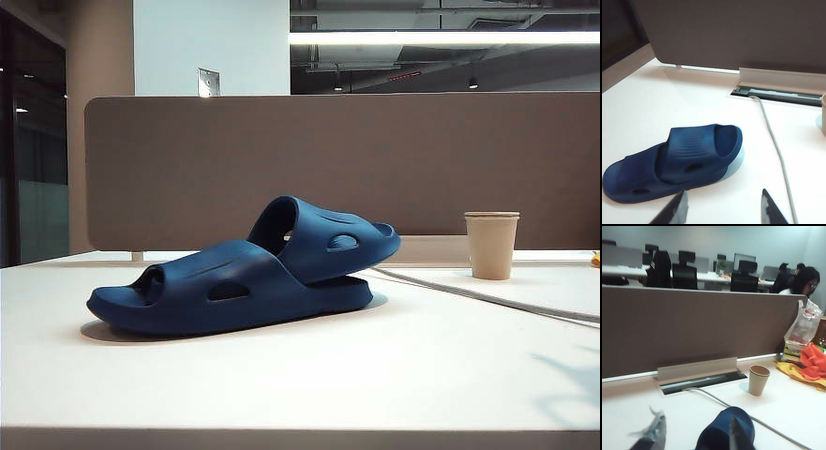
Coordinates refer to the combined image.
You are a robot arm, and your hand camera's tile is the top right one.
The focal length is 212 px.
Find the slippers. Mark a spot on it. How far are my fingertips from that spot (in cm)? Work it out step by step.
Where the fingertips would meet: at (724, 194), depth ~ 9.6 cm
Slippers: at (676, 158), depth ~ 40.6 cm
Ahead = object depth - fingertip depth = 40.6 - 9.6 = 31.0 cm
Right of the fingertips ~ -12.0 cm
Down from the fingertips ~ 5.3 cm
Total distance = sqrt(ahead**2 + right**2 + down**2) = sqrt(31.0**2 + (-12.0)**2 + 5.3**2) = 33.7 cm
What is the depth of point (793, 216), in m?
0.390
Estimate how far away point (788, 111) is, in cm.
62.8
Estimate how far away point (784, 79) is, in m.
0.718
